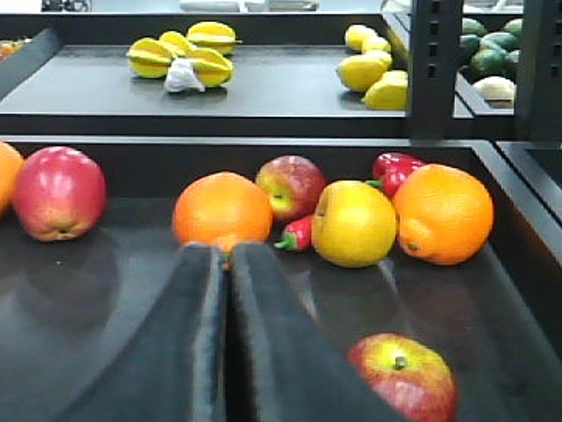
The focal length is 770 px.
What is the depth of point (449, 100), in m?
0.907
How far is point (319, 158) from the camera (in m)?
0.893
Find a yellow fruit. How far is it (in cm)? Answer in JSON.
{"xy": [360, 70], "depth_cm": 130.9}
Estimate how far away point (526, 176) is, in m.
0.793
